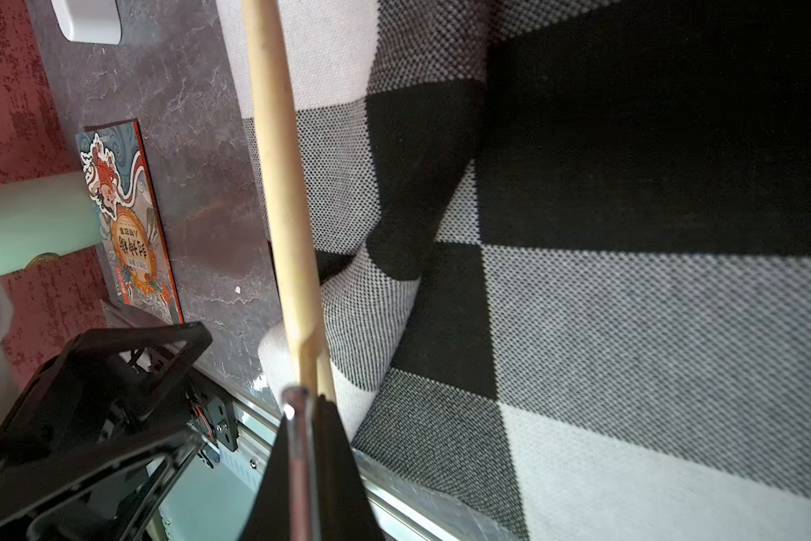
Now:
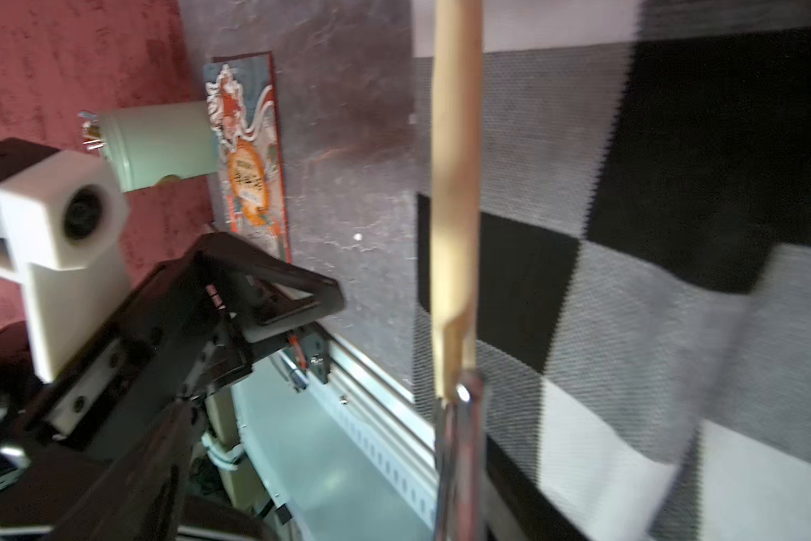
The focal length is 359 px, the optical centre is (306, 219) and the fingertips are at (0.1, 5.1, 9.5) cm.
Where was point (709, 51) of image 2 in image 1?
[412, 101]
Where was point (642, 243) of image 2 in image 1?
[411, 262]
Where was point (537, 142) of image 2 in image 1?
[338, 184]
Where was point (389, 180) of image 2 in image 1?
[253, 231]
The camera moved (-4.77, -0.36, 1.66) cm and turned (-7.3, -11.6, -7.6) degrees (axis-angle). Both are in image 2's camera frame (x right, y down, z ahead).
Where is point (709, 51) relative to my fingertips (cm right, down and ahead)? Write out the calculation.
In image 1: (412, 101)
Lens distortion: small
Without the rotation = (412, 101) rotated by (7.3, 11.6, 7.6) degrees = (526, 57)
Shift in x = 526 - 709 = -183 px
Pixels from centre = 526 - 306 = 220 px
Depth = (focal length × move right - pixels from centre × move ahead) / shift = (359 × (-4.77) - 220 × 1.66) / (-183) = (-1712.43 - 365.2) / (-183) = -2077.63 / (-183) = 11.4 cm
Right of the camera ≈ 12.9 cm
Down from the camera ≈ -5.0 cm
From the fingertips = (right, down, depth) - fingertips = (12.9, -5.0, 11.4) - (0.1, 5.1, 9.5) = (12.8, -10.1, 1.9) cm
Between the fingers? no
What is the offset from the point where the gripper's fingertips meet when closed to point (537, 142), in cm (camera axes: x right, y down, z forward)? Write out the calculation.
In image 1: (338, 184)
Lens distortion: small
Without the rotation = (338, 184) rotated by (7.3, 11.6, 7.6) degrees = (423, 144)
Shift in x = 423 - 537 = -114 px
Pixels from centre = 423 - 306 = 117 px
Depth = (focal length × move right - pixels from centre × move ahead) / shift = (359 × (-4.77) - 117 × 1.66) / (-114) = (-1712.43 - 194.22) / (-114) = -1906.65 / (-114) = 16.7 cm
Right of the camera ≈ 10.8 cm
Down from the camera ≈ -3.3 cm
From the fingertips = (right, down, depth) - fingertips = (10.8, -3.3, 16.7) - (0.1, 5.1, 9.5) = (10.7, -8.4, 7.2) cm
Between the fingers? no
